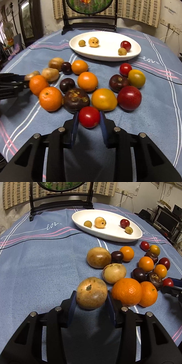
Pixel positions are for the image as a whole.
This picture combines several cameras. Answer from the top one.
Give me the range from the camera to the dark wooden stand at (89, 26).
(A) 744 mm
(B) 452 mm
B
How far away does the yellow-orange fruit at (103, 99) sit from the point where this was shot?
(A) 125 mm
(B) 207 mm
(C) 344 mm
A
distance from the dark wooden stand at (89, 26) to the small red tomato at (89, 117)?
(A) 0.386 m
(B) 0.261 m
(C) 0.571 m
C
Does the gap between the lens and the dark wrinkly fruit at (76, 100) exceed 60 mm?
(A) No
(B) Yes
B
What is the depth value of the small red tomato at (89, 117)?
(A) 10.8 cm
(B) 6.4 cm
A
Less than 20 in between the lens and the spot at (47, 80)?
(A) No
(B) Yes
B
